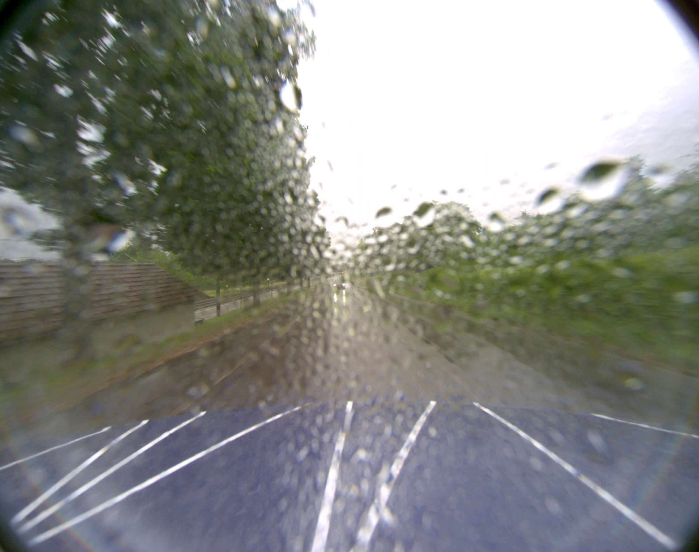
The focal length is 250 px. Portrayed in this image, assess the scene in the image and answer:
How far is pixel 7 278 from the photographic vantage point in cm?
742

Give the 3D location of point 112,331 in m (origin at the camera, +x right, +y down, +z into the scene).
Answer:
(-8.34, 1.83, 8.57)

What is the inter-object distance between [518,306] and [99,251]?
11.6m

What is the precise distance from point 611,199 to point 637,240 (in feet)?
8.25

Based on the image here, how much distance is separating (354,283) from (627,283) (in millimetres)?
57768

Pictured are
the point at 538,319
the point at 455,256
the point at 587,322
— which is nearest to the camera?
the point at 587,322

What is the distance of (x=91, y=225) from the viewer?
439 centimetres

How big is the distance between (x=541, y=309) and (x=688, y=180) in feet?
52.8

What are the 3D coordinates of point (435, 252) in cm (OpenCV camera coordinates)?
(1259, -386, 3653)

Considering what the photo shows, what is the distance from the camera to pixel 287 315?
10.5 meters

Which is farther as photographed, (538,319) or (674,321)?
(538,319)

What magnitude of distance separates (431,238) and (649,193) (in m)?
23.8

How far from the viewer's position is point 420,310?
20297 mm

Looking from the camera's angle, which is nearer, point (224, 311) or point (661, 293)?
point (661, 293)

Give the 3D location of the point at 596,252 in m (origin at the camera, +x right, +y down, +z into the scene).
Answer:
(13.54, -1.45, 13.55)

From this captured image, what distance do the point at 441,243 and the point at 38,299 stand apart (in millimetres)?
39779

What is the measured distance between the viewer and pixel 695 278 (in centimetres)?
475

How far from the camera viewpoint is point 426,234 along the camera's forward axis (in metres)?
35.6

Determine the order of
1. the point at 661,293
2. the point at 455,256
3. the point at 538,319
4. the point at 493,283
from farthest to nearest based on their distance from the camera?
the point at 455,256 > the point at 493,283 > the point at 538,319 > the point at 661,293

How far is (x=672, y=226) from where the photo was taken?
461 inches

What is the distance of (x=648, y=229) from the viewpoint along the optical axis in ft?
40.8

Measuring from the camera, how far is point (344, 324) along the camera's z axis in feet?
29.5

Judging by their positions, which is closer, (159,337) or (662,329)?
(662,329)
